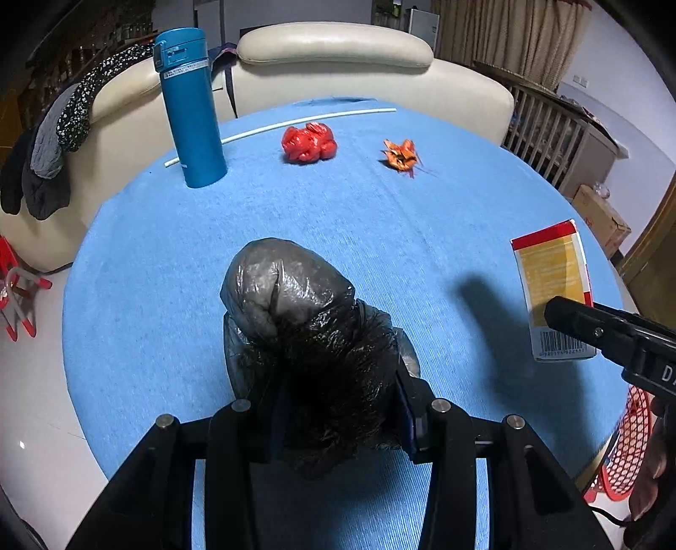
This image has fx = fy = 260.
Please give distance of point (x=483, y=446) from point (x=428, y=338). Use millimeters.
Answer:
about 124 millimeters
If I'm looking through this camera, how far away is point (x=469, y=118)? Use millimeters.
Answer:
about 606 millimeters
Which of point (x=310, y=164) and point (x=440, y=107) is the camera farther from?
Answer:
point (x=440, y=107)
